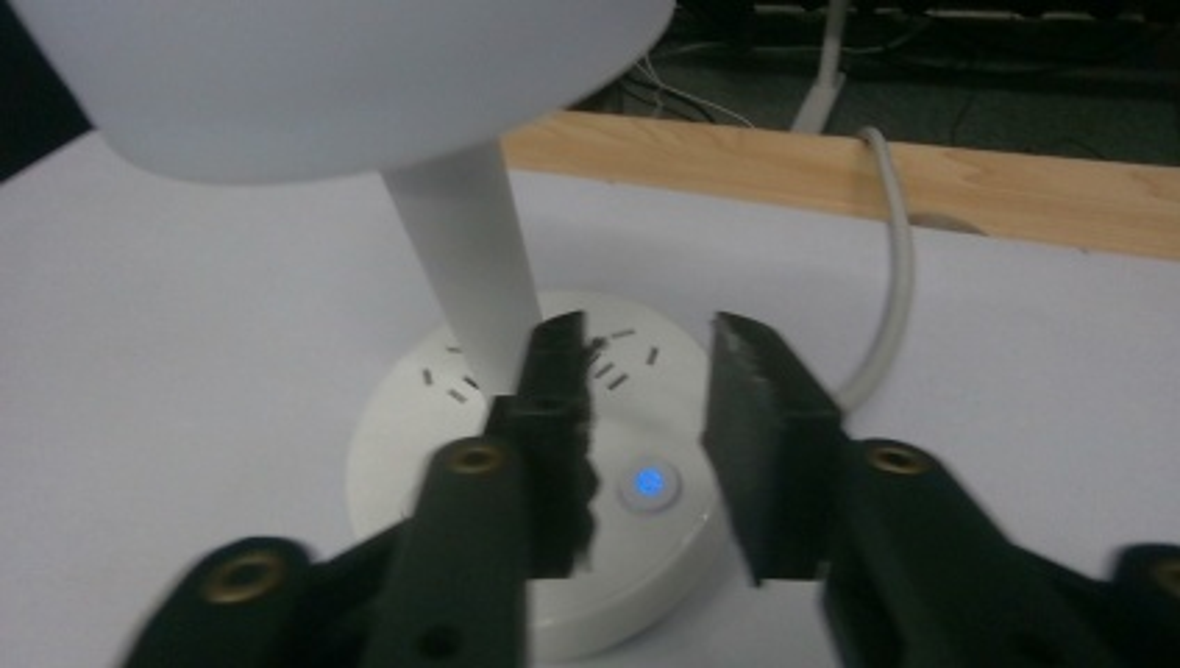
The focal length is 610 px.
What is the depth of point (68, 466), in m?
0.229
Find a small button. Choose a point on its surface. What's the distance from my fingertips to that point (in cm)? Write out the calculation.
Where the fingertips would meet: pixel (636, 368), depth ≈ 11.2 cm
Small button: pixel (649, 485), depth ≈ 15.9 cm
Forward = object depth − fingertip depth = 15.9 − 11.2 = 4.7 cm
Right of the fingertips ≈ 0.7 cm
Down from the fingertips ≈ 3.4 cm
Straight-line distance = √(forward² + right² + down²) = √(4.7² + 0.7² + 3.4²) = 5.8 cm
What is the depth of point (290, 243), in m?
0.309
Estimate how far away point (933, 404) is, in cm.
20.0
